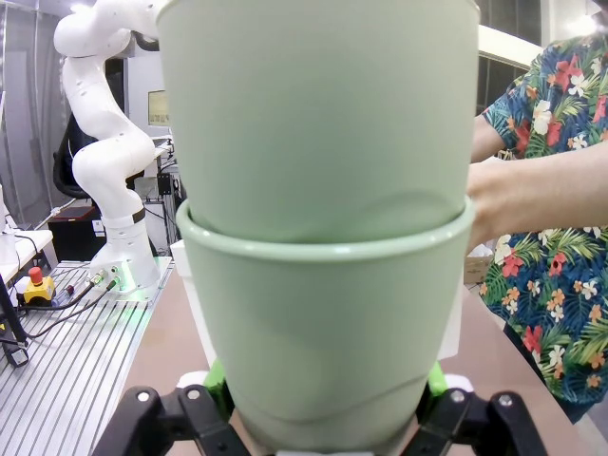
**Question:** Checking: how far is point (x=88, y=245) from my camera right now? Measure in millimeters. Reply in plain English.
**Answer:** Point (x=88, y=245) is at a depth of 2041 mm.

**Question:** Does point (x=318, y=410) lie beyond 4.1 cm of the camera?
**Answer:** yes

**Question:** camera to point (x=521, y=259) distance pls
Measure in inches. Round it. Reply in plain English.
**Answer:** Point (x=521, y=259) has a depth from the camera of 23 in.

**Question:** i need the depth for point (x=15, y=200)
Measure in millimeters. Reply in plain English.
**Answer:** The camera sees point (x=15, y=200) at a depth of 2873 mm.

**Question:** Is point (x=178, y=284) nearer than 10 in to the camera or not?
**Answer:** no

